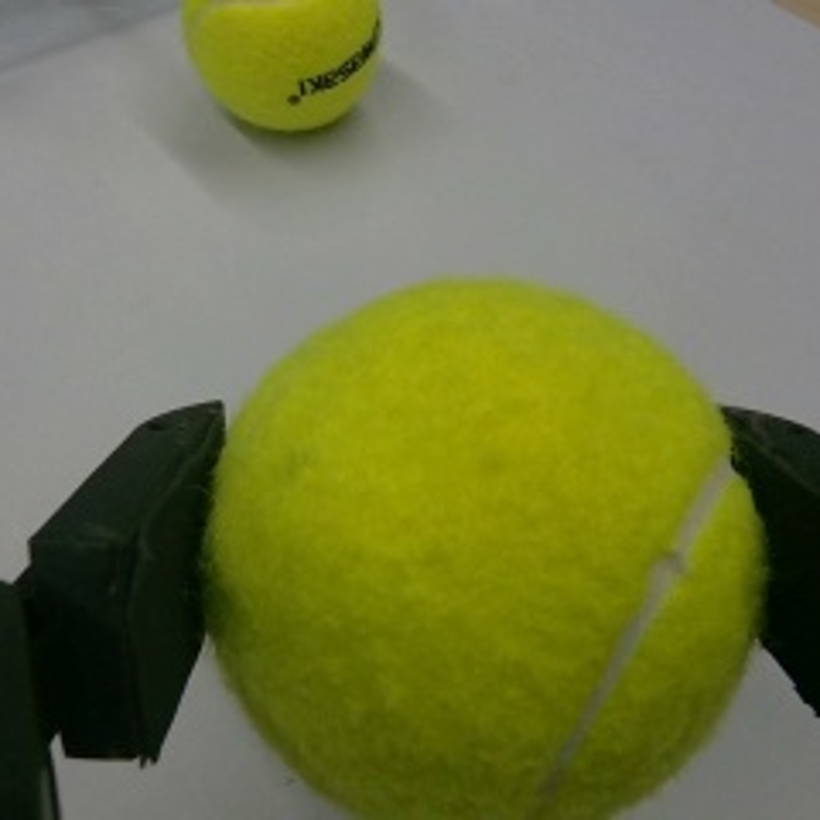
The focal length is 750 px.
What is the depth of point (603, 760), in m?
0.069
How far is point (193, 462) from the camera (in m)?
0.084
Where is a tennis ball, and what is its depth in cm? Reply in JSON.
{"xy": [483, 551], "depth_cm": 6.7}
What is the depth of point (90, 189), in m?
0.251
